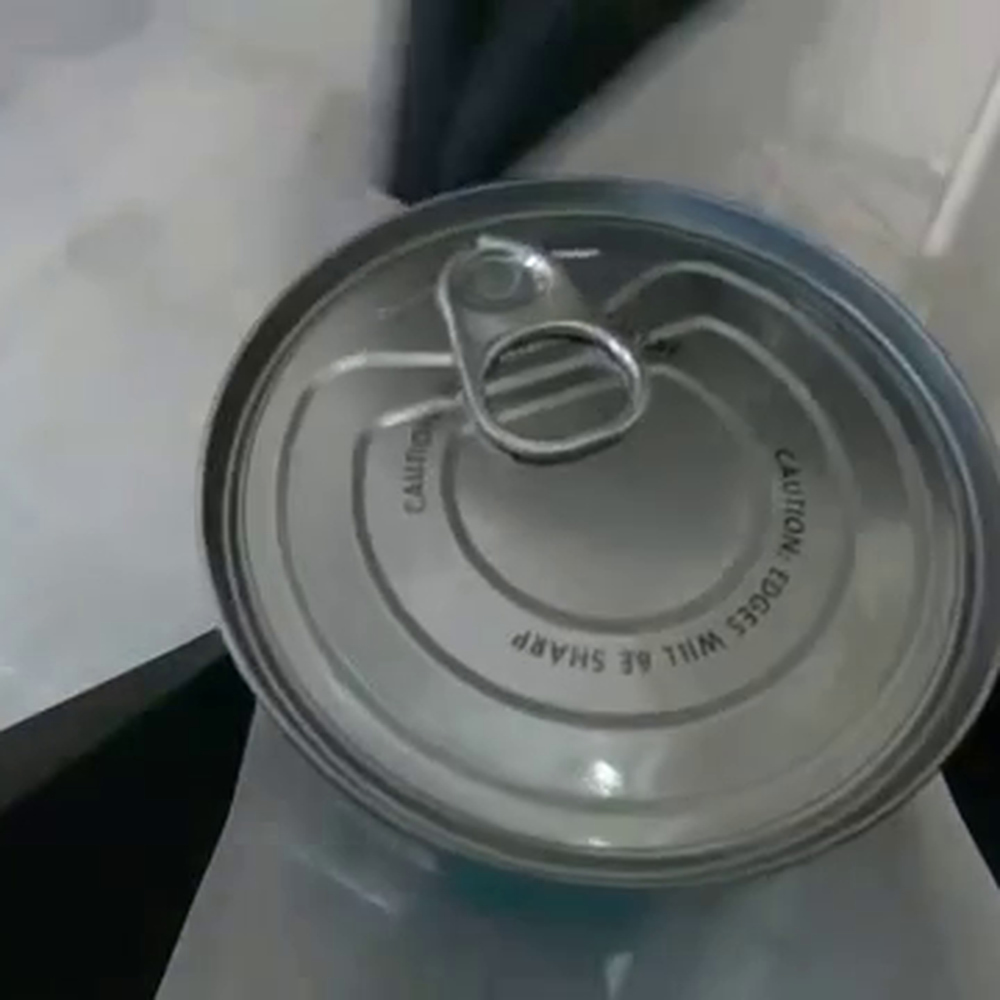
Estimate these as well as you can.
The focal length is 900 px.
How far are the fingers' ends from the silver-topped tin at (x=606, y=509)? 0.024 m away.
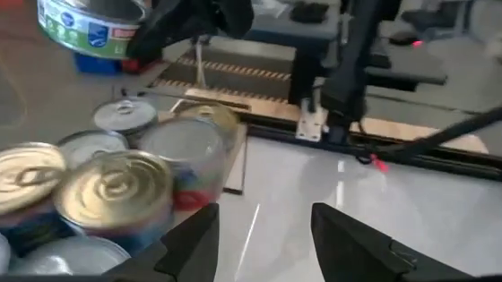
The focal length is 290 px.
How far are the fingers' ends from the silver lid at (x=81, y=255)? 0.141 m away.
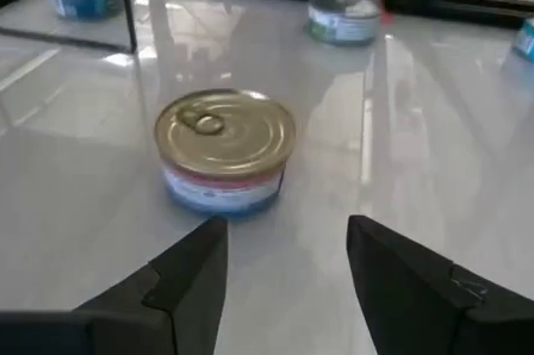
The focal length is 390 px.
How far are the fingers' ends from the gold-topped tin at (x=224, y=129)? 0.137 m away.
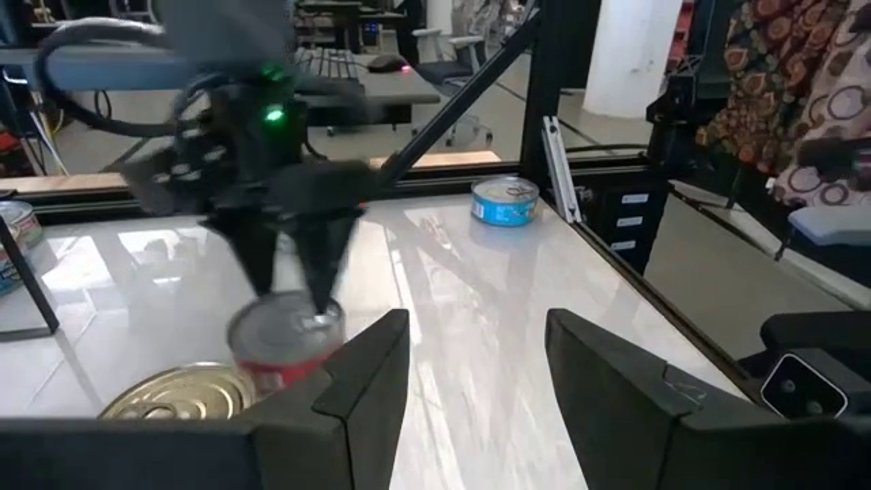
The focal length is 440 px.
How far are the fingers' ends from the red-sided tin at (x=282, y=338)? 0.208 m away.
